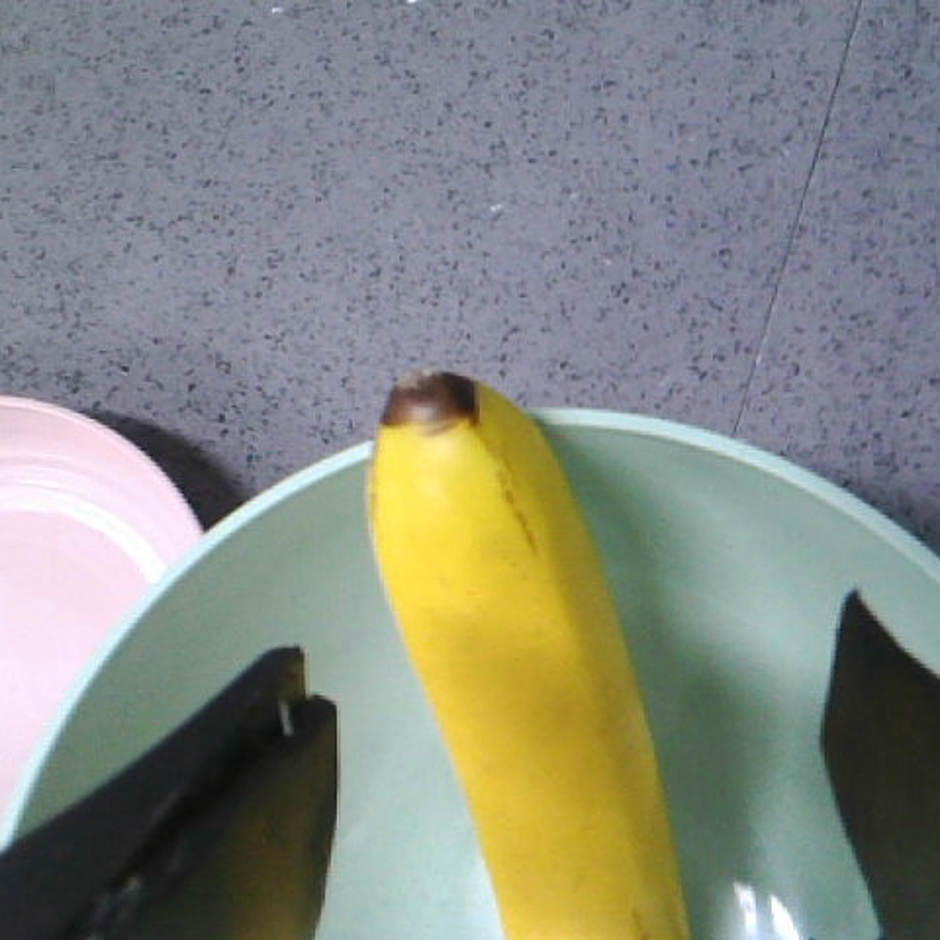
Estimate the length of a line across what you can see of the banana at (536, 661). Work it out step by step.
Actual size ≈ 3.7 cm
Opposite edges: (429, 697), (621, 633)
Size in the image = √((621 - 429)² + (697 - 633)²) = 202 px
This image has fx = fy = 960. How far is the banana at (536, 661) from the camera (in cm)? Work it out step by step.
Depth = focal length × actual size / size in the image = 960 × 3.7 / 202 = 17.6 cm
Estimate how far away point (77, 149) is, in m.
0.360
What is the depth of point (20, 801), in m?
0.179
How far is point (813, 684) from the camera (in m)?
0.220
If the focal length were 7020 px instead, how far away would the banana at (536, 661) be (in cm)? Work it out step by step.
Depth = focal length × actual size / size in the image = 7020 × 3.7 / 202 = 128.6 cm
